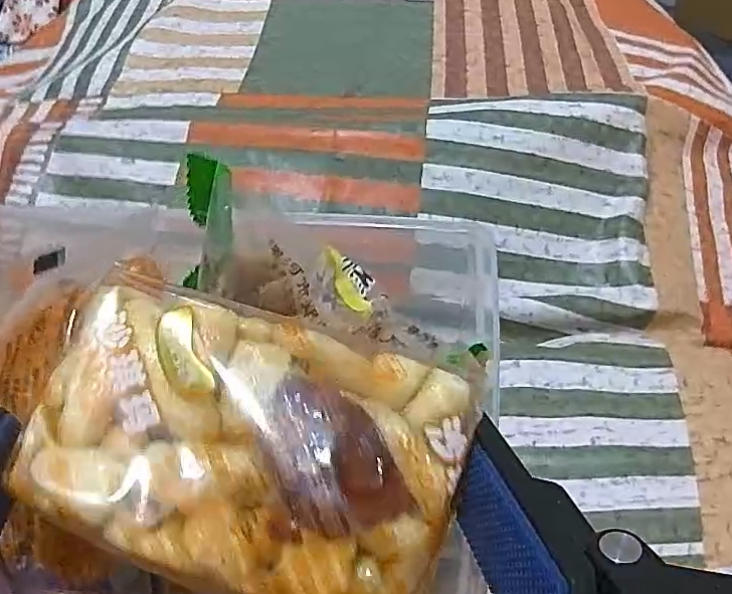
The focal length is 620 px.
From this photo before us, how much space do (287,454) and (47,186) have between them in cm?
25.8

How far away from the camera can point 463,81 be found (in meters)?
0.336

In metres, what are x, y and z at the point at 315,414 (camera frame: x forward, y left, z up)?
(0.100, 0.008, -0.019)

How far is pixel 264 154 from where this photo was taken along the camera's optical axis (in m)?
0.293

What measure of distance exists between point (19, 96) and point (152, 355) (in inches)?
14.40

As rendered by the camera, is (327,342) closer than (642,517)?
Yes

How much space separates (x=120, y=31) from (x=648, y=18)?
39.9 centimetres

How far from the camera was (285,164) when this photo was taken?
0.946 ft

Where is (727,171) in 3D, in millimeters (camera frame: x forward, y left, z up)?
(321, -220, 68)

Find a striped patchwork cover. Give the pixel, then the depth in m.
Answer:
(496,79), 0.336 m

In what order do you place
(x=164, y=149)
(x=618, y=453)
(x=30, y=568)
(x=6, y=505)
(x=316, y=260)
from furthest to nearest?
(x=164, y=149)
(x=618, y=453)
(x=316, y=260)
(x=30, y=568)
(x=6, y=505)

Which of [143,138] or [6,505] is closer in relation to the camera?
[6,505]

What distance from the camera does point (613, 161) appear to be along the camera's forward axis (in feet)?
0.976

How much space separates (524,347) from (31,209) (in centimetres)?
23.8

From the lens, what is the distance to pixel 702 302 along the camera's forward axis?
11.16 inches

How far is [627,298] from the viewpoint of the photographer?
0.901 ft

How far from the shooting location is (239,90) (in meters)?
0.336

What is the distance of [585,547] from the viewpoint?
80mm
